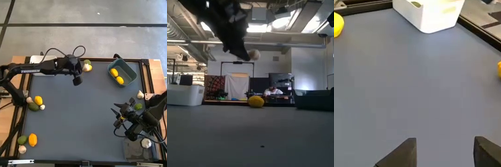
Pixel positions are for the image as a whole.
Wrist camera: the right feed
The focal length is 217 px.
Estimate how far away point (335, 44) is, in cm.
50.7
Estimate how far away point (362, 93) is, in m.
0.409
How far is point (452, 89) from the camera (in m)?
0.450
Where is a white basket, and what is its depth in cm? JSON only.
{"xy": [429, 7], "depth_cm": 53.5}
